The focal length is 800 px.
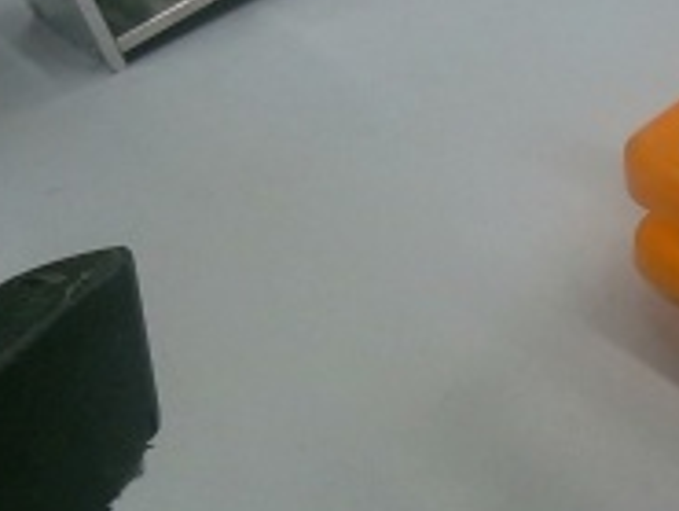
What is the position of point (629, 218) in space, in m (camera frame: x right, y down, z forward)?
(0.088, -0.011, 0.231)

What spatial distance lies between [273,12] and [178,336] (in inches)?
7.90

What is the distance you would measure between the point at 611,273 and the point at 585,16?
0.151 metres

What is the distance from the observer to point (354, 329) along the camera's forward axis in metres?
0.228

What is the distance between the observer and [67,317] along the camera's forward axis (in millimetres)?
78

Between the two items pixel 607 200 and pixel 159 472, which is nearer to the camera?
pixel 159 472

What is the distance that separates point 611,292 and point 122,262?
15.9 centimetres

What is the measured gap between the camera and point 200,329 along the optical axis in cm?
24.5

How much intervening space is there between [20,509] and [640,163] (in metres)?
0.149

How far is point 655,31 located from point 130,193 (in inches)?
8.25

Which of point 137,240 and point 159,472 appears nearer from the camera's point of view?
point 159,472

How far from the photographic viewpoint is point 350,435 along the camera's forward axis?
20.1 centimetres

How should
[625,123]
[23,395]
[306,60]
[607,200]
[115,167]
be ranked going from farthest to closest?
1. [306,60]
2. [115,167]
3. [625,123]
4. [607,200]
5. [23,395]

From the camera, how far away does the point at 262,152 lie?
0.307 metres

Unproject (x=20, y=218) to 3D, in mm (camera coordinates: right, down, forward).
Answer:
(-112, -13, 312)

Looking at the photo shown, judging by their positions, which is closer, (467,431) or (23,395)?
(23,395)

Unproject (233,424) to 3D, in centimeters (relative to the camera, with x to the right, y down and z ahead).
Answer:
(-2.6, 4.4, 21.5)

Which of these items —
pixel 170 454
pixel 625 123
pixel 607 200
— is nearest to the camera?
pixel 170 454

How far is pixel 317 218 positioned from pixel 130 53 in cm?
17.0

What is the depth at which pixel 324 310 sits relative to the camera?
9.32 inches

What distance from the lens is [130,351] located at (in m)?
0.087

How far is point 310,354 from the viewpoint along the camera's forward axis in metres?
0.225

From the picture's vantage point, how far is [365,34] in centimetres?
35.5
